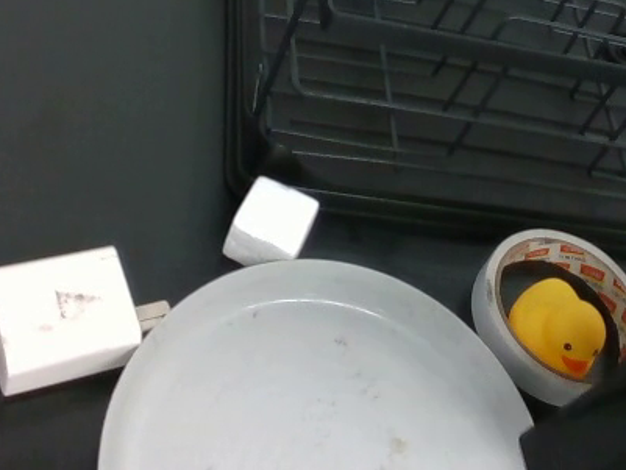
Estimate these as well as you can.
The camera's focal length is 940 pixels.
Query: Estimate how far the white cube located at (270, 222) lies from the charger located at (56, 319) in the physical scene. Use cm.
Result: 10.4 cm.
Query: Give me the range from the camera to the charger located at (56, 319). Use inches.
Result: 15.1 in.
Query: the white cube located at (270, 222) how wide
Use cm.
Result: 3.5 cm.
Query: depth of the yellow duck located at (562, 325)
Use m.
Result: 0.470 m.
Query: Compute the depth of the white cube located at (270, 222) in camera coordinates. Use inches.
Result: 17.4 in.
